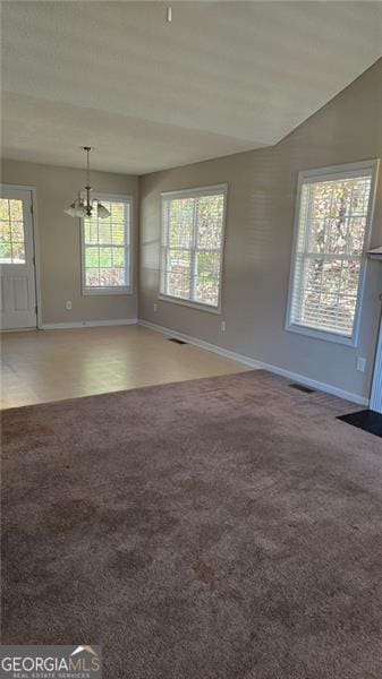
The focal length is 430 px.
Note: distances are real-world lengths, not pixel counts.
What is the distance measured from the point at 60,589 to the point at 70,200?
236 inches

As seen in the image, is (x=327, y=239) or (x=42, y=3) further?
(x=327, y=239)

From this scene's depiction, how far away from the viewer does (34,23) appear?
2719mm

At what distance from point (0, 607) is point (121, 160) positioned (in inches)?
213

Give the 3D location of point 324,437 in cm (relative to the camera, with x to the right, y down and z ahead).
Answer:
(101, 74, 327)

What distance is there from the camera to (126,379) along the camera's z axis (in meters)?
4.47

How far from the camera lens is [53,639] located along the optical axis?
59.6 inches

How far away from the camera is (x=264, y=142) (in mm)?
4535

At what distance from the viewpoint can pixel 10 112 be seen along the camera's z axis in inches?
146

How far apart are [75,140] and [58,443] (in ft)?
11.0

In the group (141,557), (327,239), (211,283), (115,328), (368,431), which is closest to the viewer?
(141,557)

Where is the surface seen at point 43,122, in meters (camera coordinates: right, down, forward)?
(-1.37, -2.01, 4.01)

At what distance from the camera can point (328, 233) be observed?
4.16 metres

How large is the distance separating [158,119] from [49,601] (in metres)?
3.64

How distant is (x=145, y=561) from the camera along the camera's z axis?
1908 mm

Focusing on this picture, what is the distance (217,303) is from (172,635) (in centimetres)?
449

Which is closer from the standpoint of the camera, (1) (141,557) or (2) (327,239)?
(1) (141,557)

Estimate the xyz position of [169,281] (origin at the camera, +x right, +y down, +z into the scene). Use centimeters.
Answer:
(-34, -92, 678)

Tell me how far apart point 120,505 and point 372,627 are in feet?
4.21

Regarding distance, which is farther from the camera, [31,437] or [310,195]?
[310,195]

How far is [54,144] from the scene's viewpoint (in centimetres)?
492

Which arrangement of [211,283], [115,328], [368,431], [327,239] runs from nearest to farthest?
[368,431] < [327,239] < [211,283] < [115,328]

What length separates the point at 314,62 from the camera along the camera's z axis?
3463 millimetres
